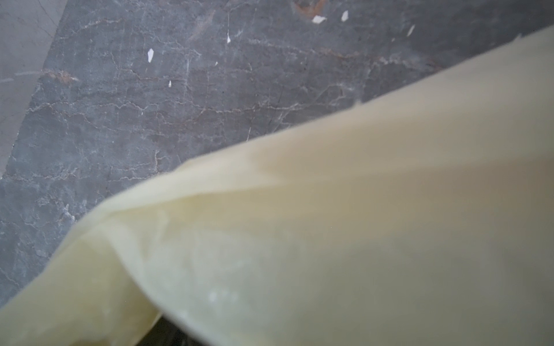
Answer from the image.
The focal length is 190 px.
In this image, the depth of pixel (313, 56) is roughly 11.1 cm.
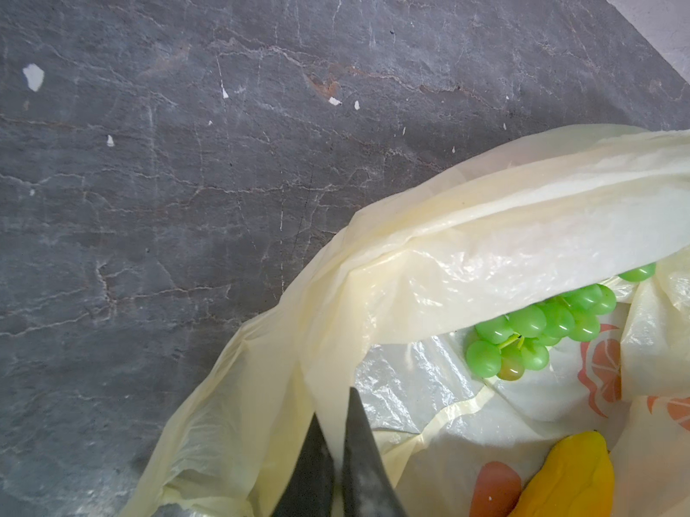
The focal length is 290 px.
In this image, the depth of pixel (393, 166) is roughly 17.4 cm.
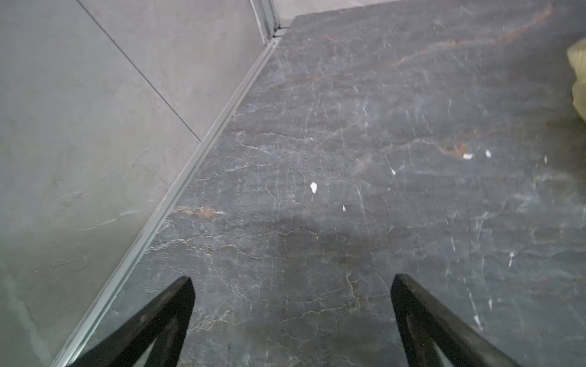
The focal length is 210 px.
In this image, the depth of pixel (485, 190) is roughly 15.5 cm.
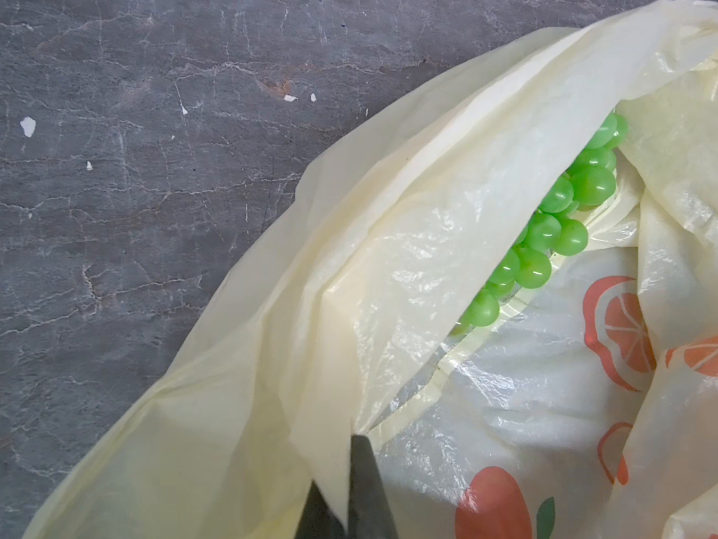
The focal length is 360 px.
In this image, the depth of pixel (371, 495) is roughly 7.6 cm.
